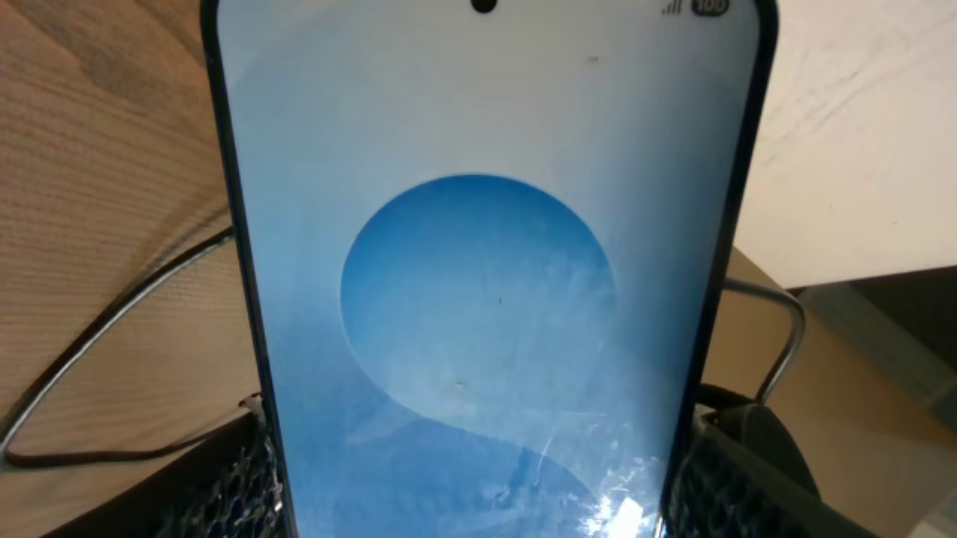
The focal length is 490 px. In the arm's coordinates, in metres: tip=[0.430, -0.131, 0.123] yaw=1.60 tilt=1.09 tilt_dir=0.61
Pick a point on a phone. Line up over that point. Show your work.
Phone: pixel (479, 299)
Where the gripper would land: (477, 441)
Gap right in the picture: about 0.018 m
Gap up in the picture: about 0.022 m
Picture right, in the arm's axes = (cos(yaw), sin(yaw)) = (cos(1.60), sin(1.60)) = (-0.029, 1.000)
Picture up, in the arm's axes = (-sin(yaw), cos(yaw)) = (-1.000, -0.029)
Move = gap right * picture right + gap up * picture up = 0.018 * (-0.029, 1.000) + 0.022 * (-1.000, -0.029) = (-0.023, 0.017) m
Goal = tip + move = (0.430, -0.131) + (-0.023, 0.017) = (0.407, -0.114) m
Length of the move = sqrt((-0.023)^2 + 0.017^2) = 0.029 m
Lined up already (within 0.02 m)? 0.029 >= 0.02, so no
